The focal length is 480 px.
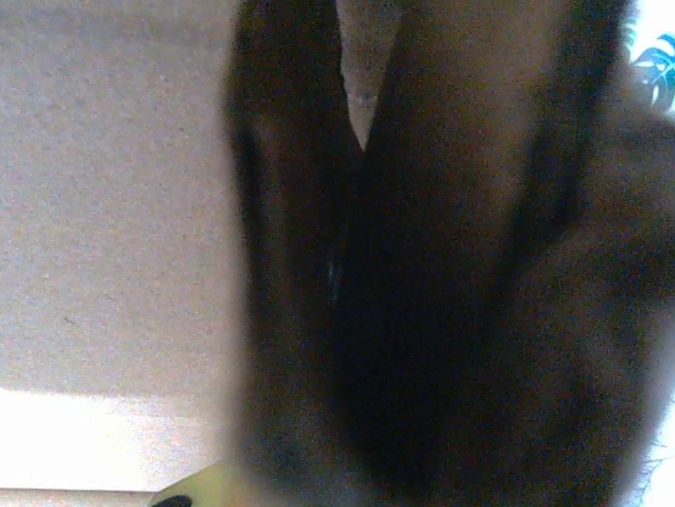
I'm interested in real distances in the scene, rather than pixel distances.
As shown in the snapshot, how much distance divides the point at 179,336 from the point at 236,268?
3.4 cm

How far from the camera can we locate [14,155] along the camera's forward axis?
205 millimetres

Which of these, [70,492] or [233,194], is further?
[233,194]

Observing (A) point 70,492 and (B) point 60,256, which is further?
(B) point 60,256

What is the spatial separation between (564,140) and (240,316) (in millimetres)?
168

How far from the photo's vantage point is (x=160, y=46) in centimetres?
24.7

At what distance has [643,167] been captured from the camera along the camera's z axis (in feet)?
0.703

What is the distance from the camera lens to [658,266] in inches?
8.00

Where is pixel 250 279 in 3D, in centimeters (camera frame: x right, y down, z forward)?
(-3.4, 1.0, 18.9)

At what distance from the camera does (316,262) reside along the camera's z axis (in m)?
0.196

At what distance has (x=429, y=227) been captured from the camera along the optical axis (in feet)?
0.670

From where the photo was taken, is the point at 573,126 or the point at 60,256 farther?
the point at 573,126

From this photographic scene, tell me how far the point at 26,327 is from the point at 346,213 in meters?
0.128

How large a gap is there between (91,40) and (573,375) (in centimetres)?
27.5

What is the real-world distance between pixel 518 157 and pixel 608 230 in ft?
0.167

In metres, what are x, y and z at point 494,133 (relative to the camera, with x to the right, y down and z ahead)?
(0.072, -0.055, 0.219)

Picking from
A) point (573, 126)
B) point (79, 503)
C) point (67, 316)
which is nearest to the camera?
point (79, 503)

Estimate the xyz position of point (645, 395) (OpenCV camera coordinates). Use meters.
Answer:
(0.119, 0.055, 0.180)

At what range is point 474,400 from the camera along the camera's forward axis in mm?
174

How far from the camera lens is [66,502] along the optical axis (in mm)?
143

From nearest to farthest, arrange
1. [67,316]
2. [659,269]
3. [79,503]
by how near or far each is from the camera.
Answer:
[79,503] → [67,316] → [659,269]

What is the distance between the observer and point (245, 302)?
18.4cm

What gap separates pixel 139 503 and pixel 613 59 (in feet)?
0.870
